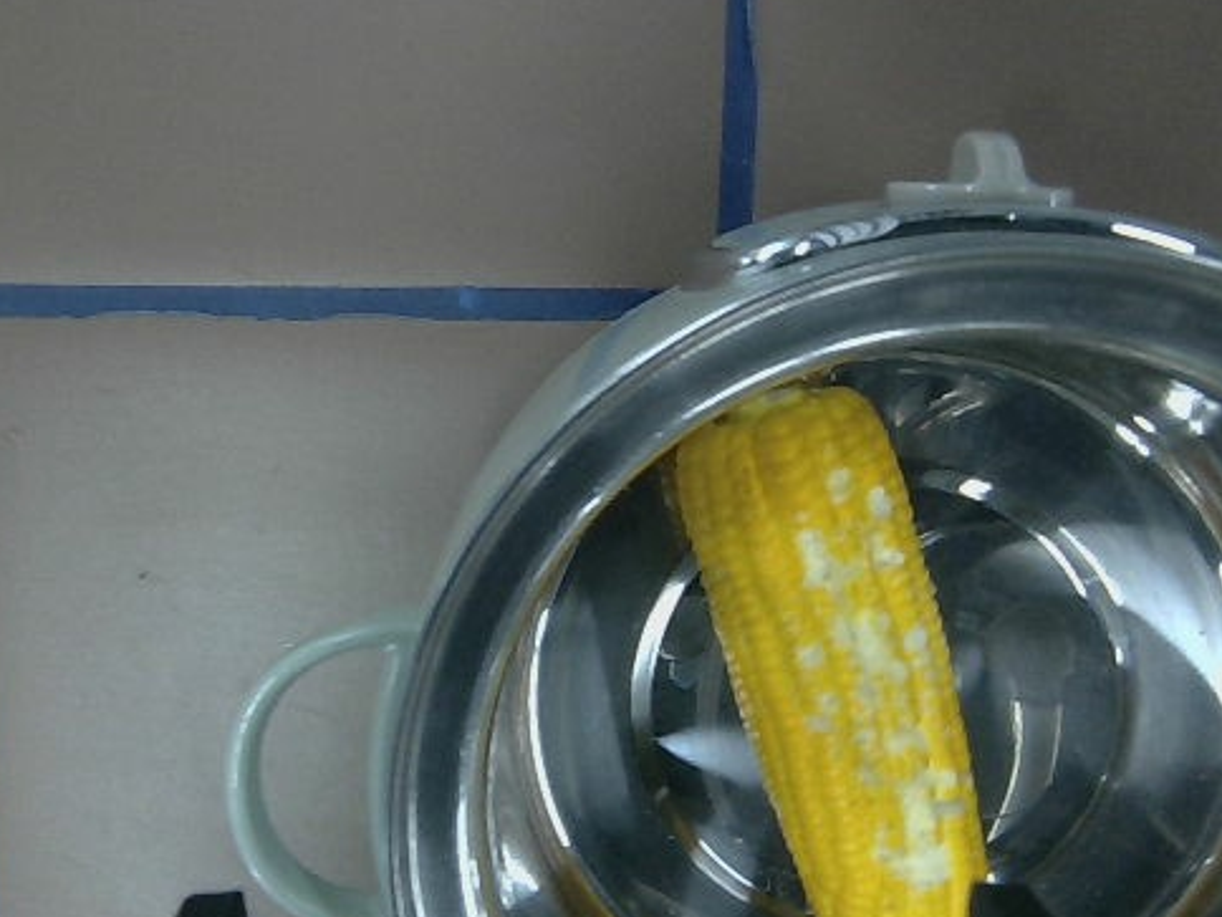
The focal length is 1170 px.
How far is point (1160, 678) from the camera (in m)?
0.309
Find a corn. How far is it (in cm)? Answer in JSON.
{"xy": [794, 503], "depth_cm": 26.4}
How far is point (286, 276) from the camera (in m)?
0.354
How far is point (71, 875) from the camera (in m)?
0.391
